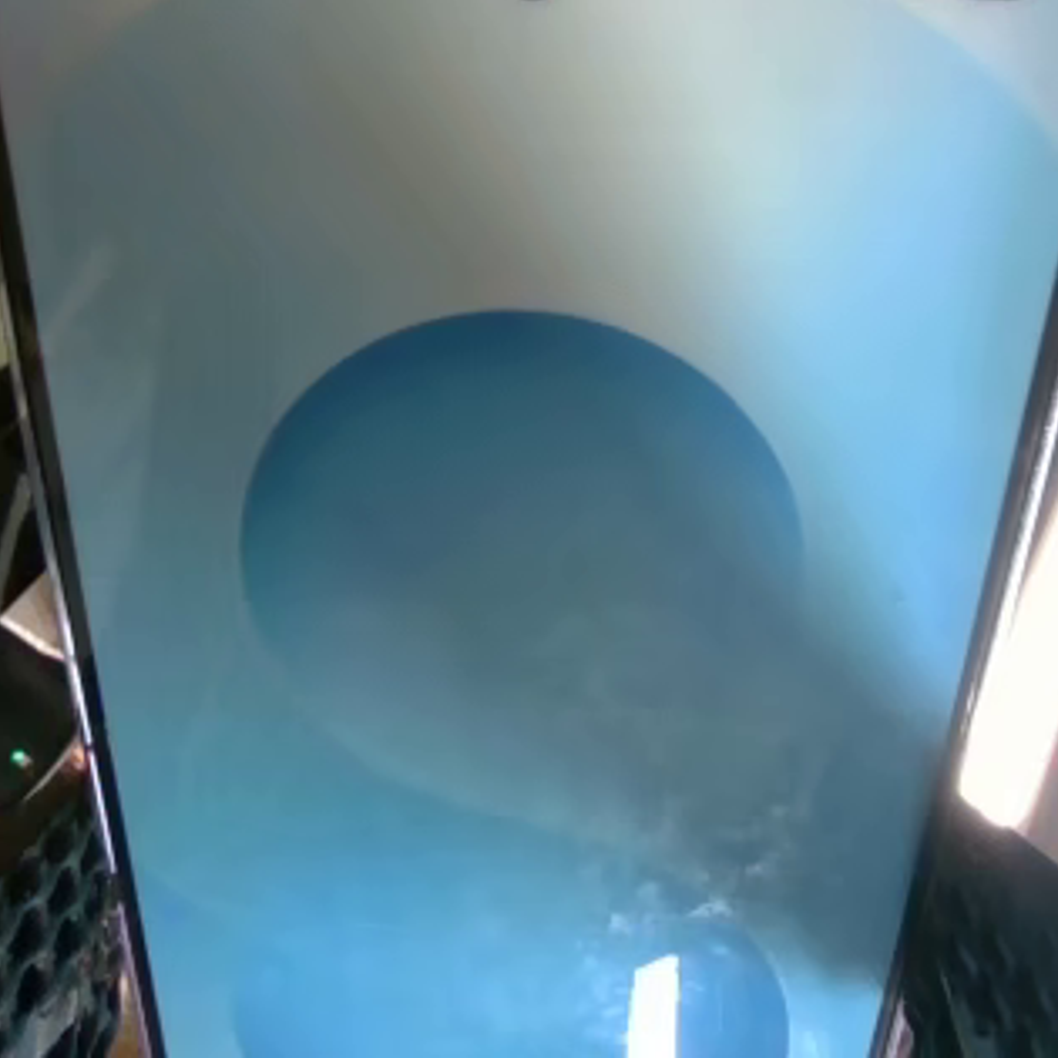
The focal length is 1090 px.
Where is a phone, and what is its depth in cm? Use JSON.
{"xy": [545, 179], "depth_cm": 6.9}
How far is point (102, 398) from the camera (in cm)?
7.7
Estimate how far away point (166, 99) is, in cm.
6.8
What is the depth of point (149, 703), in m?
0.087
